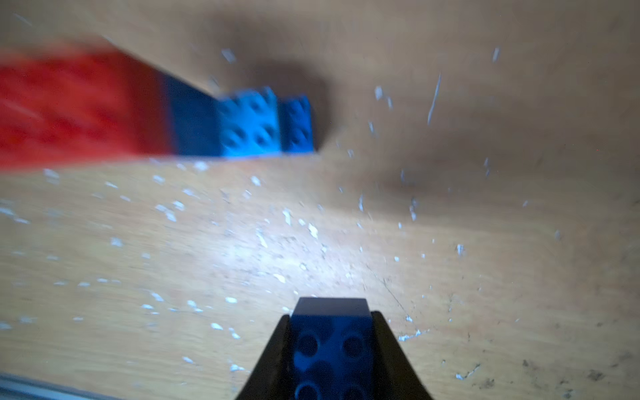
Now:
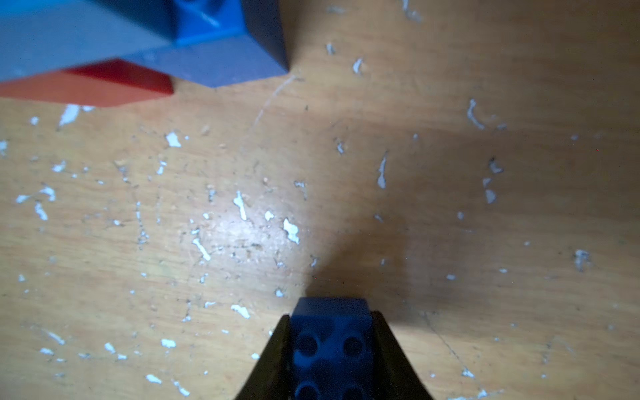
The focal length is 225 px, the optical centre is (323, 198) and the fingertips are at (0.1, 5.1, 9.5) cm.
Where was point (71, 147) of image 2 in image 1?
[197, 181]
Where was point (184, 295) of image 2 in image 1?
[247, 267]
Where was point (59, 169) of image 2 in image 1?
[187, 192]
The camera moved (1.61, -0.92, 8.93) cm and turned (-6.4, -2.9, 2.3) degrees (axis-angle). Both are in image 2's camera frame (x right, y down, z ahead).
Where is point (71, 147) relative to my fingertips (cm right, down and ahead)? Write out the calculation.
In image 1: (197, 181)
Lens distortion: small
Corrected for the turn = (197, 181) rotated by (6.4, 2.9, -2.3) degrees = (209, 161)
Shift in x = 209 - 71 = 138 px
Pixels from centre = 209 - 323 = -114 px
Depth = (focal length * move right - pixels from centre * move ahead) / shift = (225 * 1.61 - (-114) * 8.93) / 138 = (362.25 - (-1018.02)) / 138 = 1380.27 / 138 = 10.0 cm
Right of the camera ≈ -11.3 cm
Down from the camera ≈ -2.1 cm
Offset = (right, down, depth) - fingertips = (-11.3, -2.1, 10.0) - (0.1, 5.1, 9.5) = (-11.4, -7.2, 0.5) cm
If I closed now, would that point be between the fingertips? no
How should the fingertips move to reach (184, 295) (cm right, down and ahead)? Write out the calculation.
In image 1: (247, 267)
Lens distortion: small
Corrected for the turn = (247, 267) rotated by (6.4, 2.9, -2.3) degrees = (264, 242)
Shift in x = 264 - 184 = 80 px
Pixels from centre = 264 - 323 = -59 px
Depth = (focal length * move right - pixels from centre * move ahead) / shift = (225 * 1.61 - (-59) * 8.93) / 80 = (362.25 - (-526.87)) / 80 = 889.12 / 80 = 11.1 cm
Right of the camera ≈ -6.9 cm
Down from the camera ≈ 4.5 cm
Offset = (right, down, depth) - fingertips = (-6.9, 4.5, 11.1) - (0.1, 5.1, 9.5) = (-7.0, -0.6, 1.6) cm
If I closed now, would that point be between the fingertips? no
